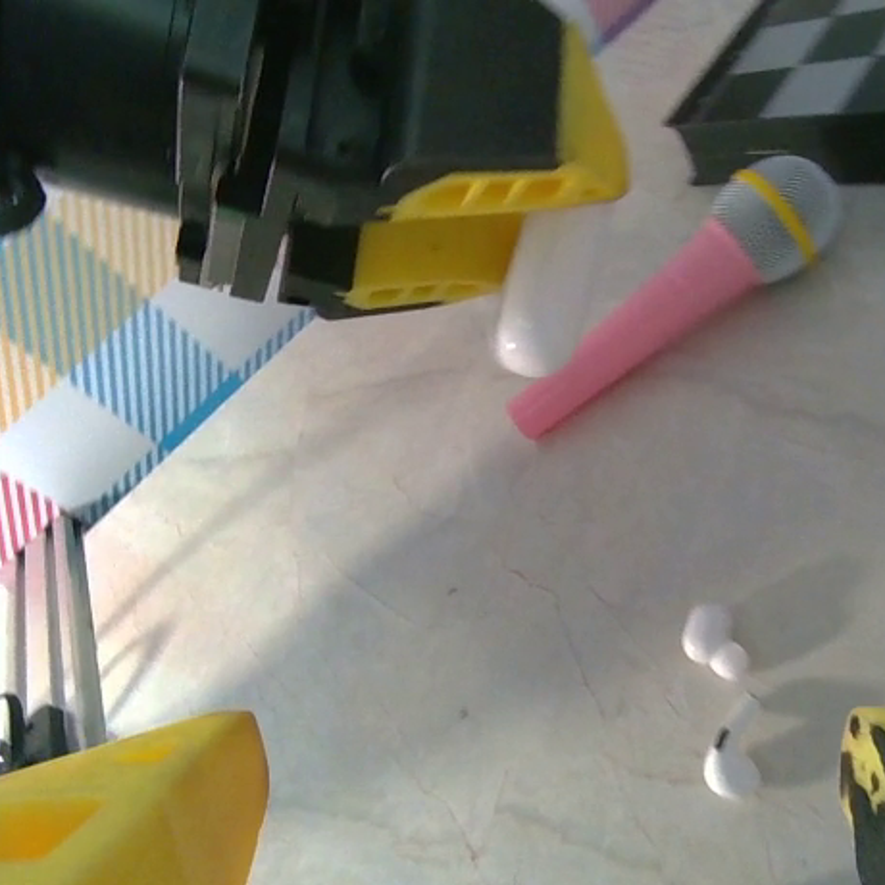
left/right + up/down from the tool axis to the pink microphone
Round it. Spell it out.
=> Right ten centimetres, up two centimetres
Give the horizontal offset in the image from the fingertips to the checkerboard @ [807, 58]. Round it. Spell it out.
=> Right thirteen centimetres
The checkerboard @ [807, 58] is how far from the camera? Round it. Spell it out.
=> Thirty-eight centimetres
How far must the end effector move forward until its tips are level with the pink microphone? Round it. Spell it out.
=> Twenty-seven centimetres
